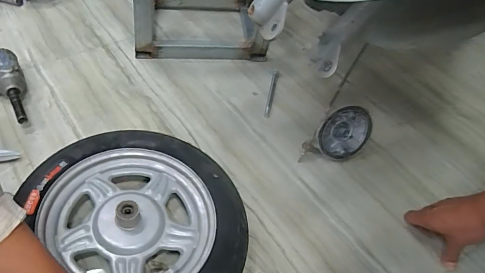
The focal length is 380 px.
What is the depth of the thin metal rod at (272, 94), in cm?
84.6
